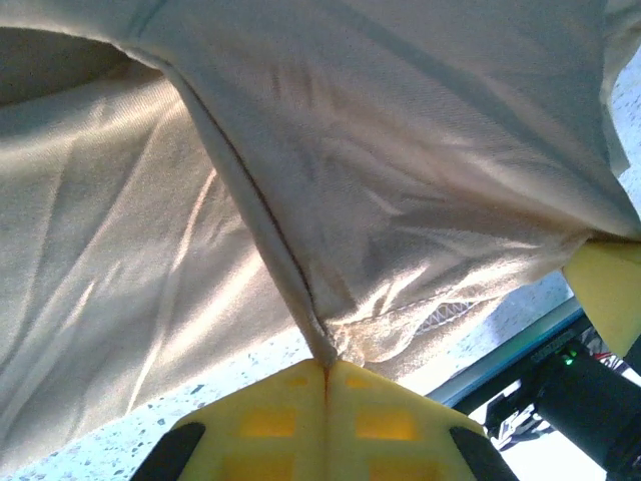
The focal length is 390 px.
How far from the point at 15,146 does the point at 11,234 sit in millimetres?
23

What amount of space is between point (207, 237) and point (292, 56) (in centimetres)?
6.1

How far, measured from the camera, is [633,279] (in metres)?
0.122

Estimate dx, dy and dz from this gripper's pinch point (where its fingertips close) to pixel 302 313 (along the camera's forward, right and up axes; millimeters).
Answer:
(4, -6, 16)

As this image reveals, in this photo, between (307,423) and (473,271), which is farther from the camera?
(473,271)

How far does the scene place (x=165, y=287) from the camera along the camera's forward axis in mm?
126

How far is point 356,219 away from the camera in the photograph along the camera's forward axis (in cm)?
10.6

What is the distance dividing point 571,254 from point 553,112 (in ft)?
0.167

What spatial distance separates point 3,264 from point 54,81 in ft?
0.161

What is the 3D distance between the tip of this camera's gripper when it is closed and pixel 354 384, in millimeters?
18

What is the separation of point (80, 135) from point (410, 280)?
93 mm

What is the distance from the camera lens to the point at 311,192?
0.103 meters

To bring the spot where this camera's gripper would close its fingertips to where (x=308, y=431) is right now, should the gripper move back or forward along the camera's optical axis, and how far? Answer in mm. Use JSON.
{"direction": "back", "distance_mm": 32}

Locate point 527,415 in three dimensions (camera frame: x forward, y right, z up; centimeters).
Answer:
(32.3, 17.3, -14.7)

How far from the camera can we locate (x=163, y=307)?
0.128m

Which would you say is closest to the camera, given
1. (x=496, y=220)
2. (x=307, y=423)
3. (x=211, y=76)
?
(x=307, y=423)

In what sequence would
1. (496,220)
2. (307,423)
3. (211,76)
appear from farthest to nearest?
(496,220) > (211,76) > (307,423)

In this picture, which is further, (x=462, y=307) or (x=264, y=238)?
(x=462, y=307)

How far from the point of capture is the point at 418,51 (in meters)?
0.112

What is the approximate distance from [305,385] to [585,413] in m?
0.278

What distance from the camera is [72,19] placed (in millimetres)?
83

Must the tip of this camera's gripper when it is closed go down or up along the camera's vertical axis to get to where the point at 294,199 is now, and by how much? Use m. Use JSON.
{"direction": "up", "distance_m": 0.045}

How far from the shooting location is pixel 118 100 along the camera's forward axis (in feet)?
0.316

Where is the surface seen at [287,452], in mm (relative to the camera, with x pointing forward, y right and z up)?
(56, -5, -31)

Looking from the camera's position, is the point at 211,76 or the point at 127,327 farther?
the point at 127,327

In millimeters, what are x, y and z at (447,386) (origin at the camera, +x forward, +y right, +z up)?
(253, 83, -95)

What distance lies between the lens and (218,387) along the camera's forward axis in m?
0.155
